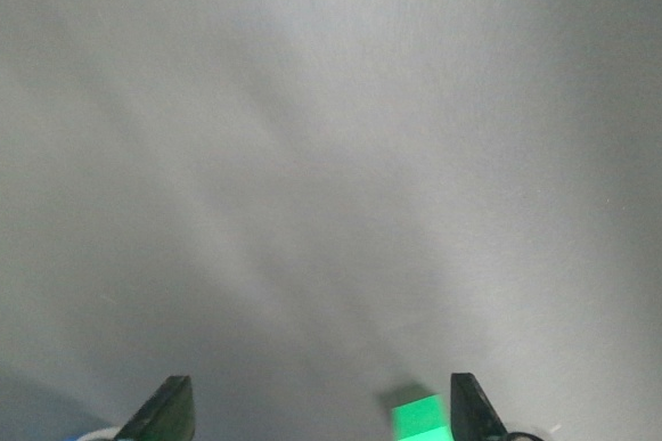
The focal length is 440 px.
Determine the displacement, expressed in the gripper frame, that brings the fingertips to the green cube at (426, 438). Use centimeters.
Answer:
right 6.3 cm, down 9.1 cm, forward 13.6 cm
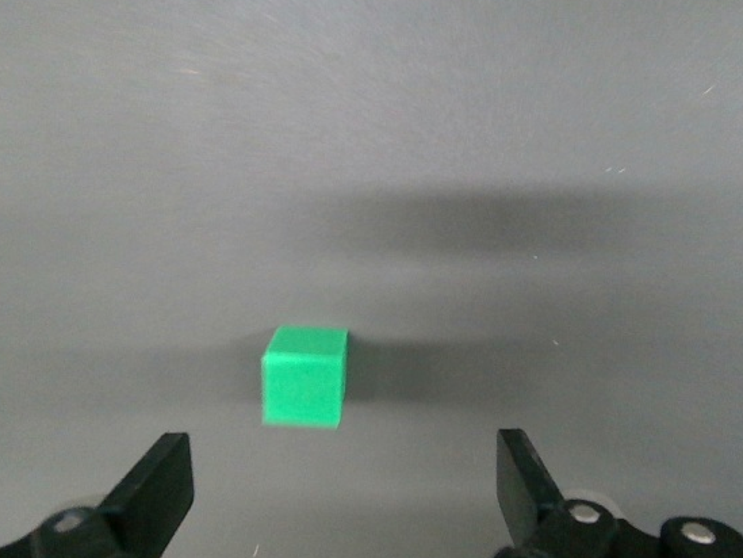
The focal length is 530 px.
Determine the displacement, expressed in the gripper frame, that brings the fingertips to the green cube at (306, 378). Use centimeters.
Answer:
left 2.2 cm, up 0.7 cm, forward 6.9 cm
